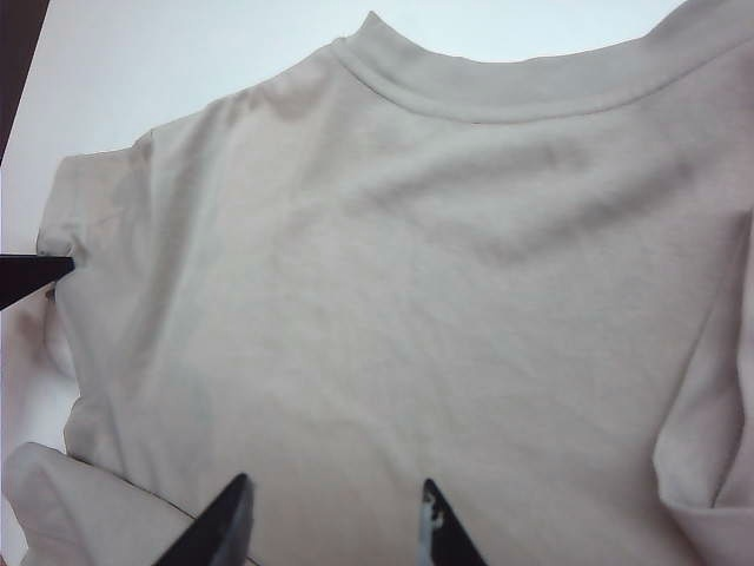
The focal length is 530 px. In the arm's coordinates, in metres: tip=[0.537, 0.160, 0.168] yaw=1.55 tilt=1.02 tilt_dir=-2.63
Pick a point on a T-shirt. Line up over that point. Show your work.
T-shirt: pixel (414, 270)
Spot straight below the gripper: (579, 469)
Offset right in the picture ~ -0.065 m
Offset up in the picture ~ 0.081 m
Picture right, in the arm's axes = (cos(yaw), sin(yaw)) = (cos(1.55), sin(1.55)) = (0.021, 1.000)
Picture up, in the arm's axes = (-sin(yaw), cos(yaw)) = (-1.000, 0.021)
Move = offset right * picture right + offset up * picture up = -0.065 * (0.021, 1.000) + 0.081 * (-1.000, 0.021) = (-0.082, -0.063) m
New position = tip + move = (0.537, 0.160) + (-0.082, -0.063) = (0.455, 0.097) m
Length of the move = sqrt((-0.082)**2 + (-0.063)**2) = 0.103 m
Lined up before moving (within 0.02 m)? 0.103 >= 0.02, so no
